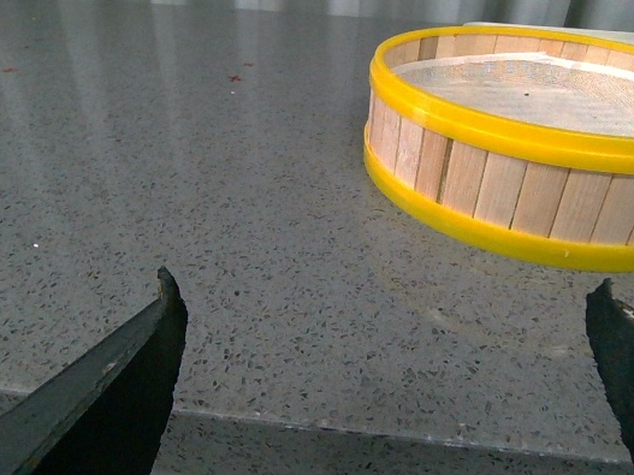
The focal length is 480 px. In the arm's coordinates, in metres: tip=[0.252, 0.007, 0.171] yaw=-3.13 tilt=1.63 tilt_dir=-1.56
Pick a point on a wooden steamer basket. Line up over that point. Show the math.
Wooden steamer basket: pixel (533, 193)
Where the gripper would land: below the image
Offset right in the image ≈ 0.080 m
Offset up in the image ≈ 0.116 m
Image right, in the arm's axes = (cos(yaw), sin(yaw)) = (cos(-3.13), sin(-3.13)) = (-1.000, -0.012)
Image up, in the arm's axes = (-sin(yaw), cos(yaw)) = (0.012, -1.000)
Move = offset right × image right + offset up × image up = 0.080 × (-1.000, -0.012) + 0.116 × (0.012, -1.000) = (-0.079, -0.117) m
Goal = tip + move = (0.252, 0.007) + (-0.079, -0.117) = (0.173, -0.110) m
Length of the move = √((-0.079)² + (-0.117)²) = 0.141 m
Lined up before moving (within 0.02 m)? 0.141 ≥ 0.02, so no
